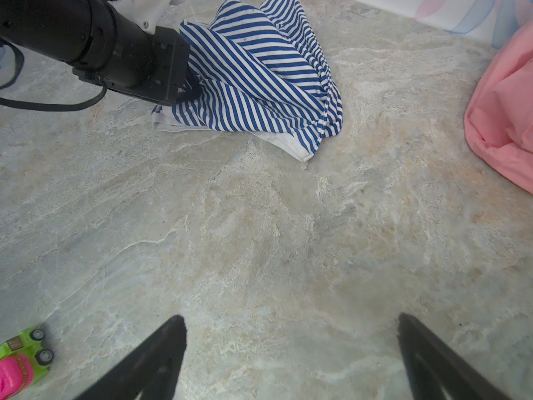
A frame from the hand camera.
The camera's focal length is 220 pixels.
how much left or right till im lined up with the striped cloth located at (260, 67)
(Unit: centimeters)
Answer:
4.2 cm to the left
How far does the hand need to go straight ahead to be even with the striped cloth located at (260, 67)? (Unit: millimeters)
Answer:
About 271 mm
